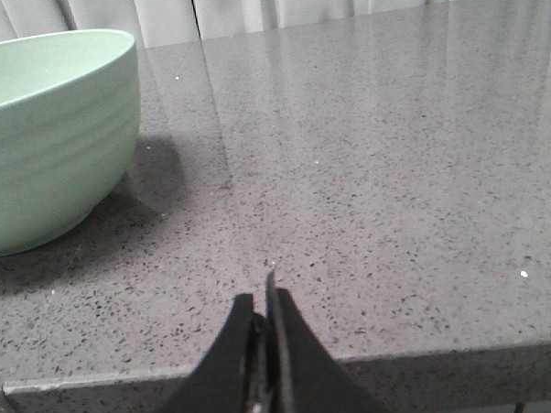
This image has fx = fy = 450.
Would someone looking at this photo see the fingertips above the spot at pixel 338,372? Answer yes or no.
yes

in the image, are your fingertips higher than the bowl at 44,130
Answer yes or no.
no

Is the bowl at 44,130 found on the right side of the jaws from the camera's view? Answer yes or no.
no

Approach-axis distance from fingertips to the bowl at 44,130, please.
approximately 107mm

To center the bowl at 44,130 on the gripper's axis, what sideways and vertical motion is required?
left: 100mm and up: 29mm

